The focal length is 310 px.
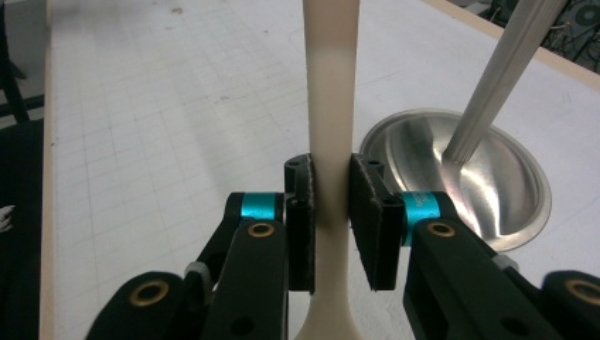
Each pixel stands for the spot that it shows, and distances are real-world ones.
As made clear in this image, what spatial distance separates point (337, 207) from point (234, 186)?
0.16 meters

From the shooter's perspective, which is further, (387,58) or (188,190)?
(387,58)

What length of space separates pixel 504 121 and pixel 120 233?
34.3 cm

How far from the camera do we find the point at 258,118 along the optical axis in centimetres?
29.8

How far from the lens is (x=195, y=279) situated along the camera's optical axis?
60 millimetres

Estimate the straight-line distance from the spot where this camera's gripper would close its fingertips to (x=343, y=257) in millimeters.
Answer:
27

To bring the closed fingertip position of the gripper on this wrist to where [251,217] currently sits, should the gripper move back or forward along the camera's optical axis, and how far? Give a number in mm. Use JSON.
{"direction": "back", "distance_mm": 30}

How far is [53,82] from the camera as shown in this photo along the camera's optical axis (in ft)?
1.14

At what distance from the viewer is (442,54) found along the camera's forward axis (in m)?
0.36

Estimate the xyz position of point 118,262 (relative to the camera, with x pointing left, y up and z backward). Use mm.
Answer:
(124, -63, -208)

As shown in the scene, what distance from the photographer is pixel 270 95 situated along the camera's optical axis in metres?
0.32

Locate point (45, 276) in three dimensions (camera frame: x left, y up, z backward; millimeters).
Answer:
(170, -71, -205)

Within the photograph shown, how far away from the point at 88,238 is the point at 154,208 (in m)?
0.05

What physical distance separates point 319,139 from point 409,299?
0.05 m

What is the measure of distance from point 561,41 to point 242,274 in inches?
70.82

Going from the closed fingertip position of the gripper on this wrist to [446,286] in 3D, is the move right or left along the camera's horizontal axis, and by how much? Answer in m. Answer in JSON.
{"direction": "right", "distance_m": 0.017}

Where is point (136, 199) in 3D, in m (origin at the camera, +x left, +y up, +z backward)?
(0.129, -0.023, -0.242)

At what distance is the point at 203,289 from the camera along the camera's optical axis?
0.06 m

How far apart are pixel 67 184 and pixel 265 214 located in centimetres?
25.2

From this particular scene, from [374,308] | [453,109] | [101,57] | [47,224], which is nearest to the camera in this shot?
[374,308]

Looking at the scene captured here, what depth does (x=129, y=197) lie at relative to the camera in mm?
243

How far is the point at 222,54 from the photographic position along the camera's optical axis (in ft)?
1.23

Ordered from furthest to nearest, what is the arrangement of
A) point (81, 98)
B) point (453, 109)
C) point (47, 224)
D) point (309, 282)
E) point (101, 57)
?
point (101, 57), point (81, 98), point (453, 109), point (47, 224), point (309, 282)

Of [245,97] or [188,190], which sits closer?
[188,190]

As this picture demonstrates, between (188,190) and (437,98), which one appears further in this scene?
(437,98)

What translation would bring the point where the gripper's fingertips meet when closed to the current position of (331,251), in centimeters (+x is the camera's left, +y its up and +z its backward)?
(-0.3, -2.2, -0.1)

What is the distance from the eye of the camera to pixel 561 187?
0.24 metres
